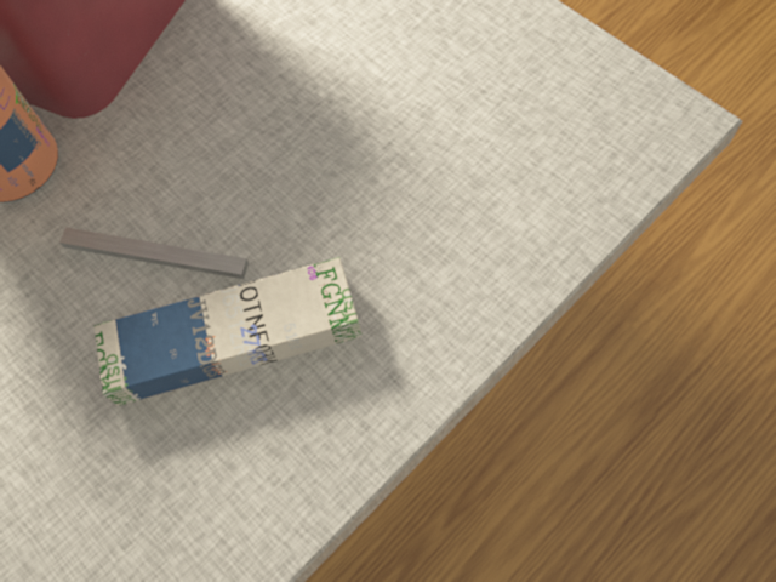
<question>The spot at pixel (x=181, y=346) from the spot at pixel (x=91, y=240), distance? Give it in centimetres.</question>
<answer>11.3 cm.</answer>
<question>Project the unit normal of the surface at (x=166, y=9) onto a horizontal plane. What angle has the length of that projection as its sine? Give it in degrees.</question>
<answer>90°.</answer>
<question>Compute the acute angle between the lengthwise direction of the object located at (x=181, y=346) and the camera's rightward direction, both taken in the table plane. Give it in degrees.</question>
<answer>16°.</answer>
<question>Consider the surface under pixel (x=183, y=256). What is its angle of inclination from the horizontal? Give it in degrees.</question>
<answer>0°.</answer>
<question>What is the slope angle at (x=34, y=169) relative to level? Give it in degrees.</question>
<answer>90°.</answer>
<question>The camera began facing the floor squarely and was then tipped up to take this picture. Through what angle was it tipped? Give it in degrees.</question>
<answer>25°.</answer>
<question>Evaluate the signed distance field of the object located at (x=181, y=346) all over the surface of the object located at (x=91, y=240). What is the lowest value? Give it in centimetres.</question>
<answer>1.6 cm.</answer>
